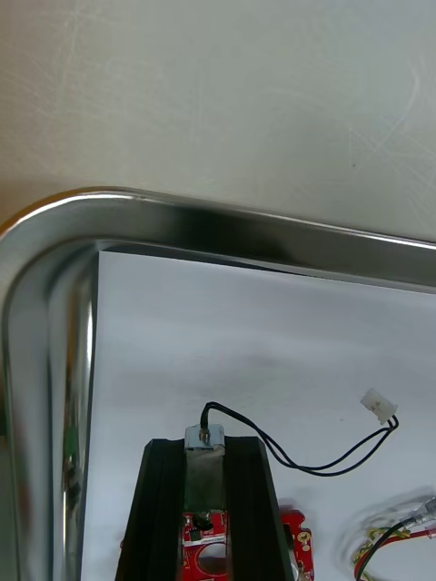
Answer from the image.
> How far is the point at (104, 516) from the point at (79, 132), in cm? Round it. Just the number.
16
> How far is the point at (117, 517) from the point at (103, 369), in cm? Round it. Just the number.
8
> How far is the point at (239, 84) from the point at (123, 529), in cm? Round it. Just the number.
19
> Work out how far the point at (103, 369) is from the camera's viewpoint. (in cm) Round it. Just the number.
13
